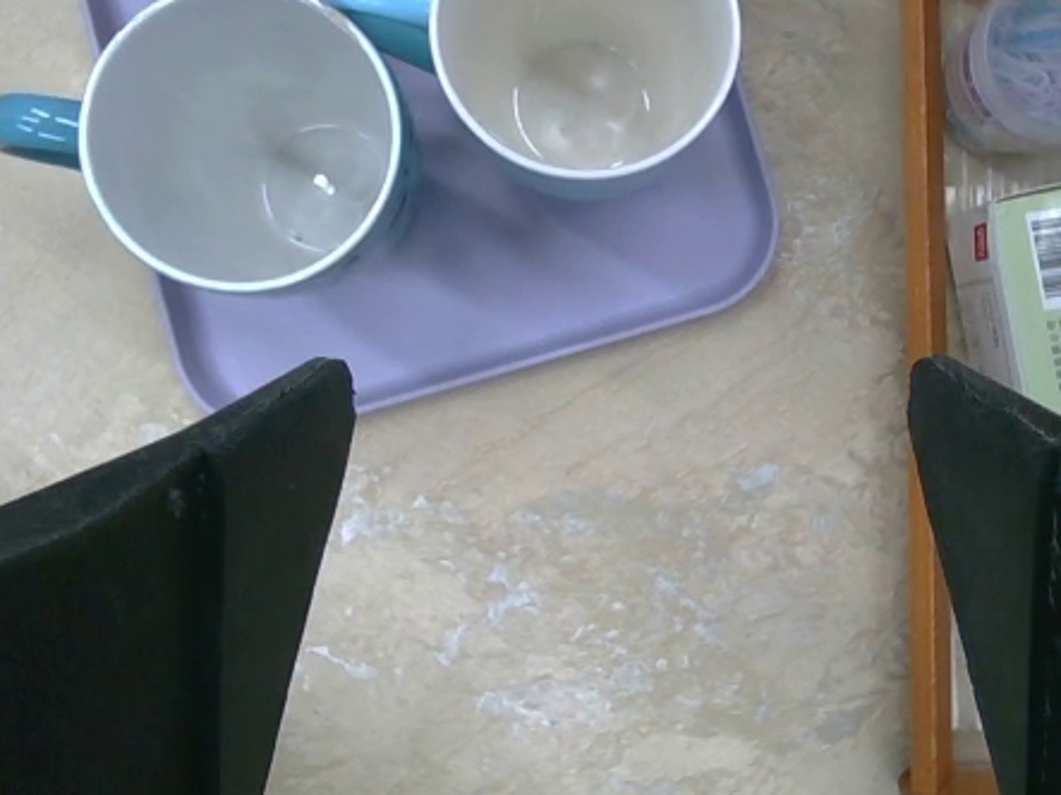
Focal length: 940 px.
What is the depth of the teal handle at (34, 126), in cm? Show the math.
Actual size: about 1.7 cm
Edges: (29, 159), (39, 97)
Apparent size = sqrt((39 - 29)^2 + (159 - 97)^2) = 63 px
Depth = focal length * actual size / apparent size = 940 * 1.7 / 63 = 25.4 cm
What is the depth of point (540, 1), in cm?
30.5
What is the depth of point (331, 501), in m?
0.14
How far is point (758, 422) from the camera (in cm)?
35.4
